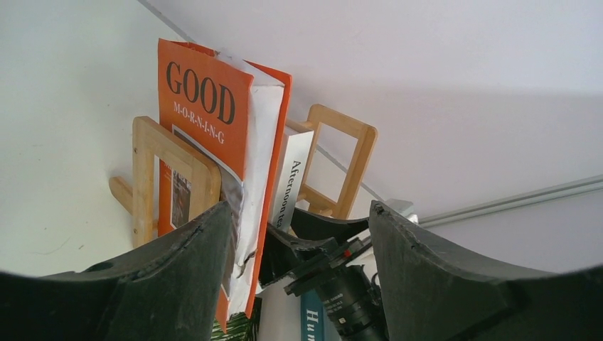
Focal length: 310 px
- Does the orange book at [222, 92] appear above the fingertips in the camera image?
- Yes.
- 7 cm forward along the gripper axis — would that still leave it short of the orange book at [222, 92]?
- Yes.
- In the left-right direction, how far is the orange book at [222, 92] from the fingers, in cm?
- Left 6.6 cm.
